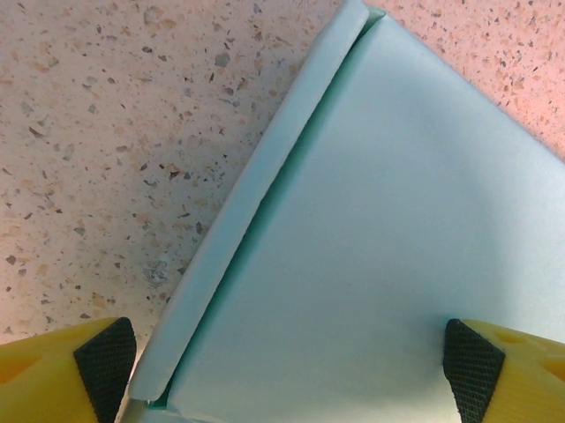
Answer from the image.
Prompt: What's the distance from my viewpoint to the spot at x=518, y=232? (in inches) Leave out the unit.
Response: 4

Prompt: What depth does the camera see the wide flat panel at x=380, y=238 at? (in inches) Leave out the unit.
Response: 4

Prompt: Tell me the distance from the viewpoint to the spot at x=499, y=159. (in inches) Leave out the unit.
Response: 4

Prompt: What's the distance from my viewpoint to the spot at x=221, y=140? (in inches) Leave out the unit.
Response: 4

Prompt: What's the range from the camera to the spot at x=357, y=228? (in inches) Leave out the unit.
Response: 4

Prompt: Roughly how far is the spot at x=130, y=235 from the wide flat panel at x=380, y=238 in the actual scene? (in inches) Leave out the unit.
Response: 3

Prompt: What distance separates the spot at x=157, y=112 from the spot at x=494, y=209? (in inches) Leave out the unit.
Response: 4

